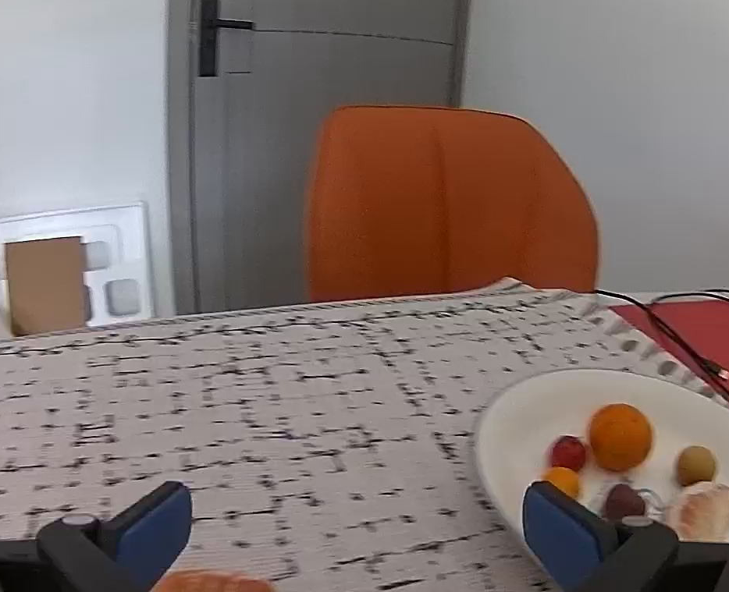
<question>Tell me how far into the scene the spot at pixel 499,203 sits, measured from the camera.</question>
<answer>Depth: 84.1 cm.</answer>
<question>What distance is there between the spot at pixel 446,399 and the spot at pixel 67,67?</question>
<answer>144.3 cm or so.</answer>
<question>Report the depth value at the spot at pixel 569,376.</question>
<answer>34.9 cm or so.</answer>
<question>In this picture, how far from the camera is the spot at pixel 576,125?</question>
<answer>It's roughly 124.6 cm from the lens.</answer>
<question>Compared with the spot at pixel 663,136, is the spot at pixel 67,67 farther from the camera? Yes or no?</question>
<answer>yes</answer>
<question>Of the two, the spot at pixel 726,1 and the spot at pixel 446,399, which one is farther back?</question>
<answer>The spot at pixel 726,1 is the farther one.</answer>
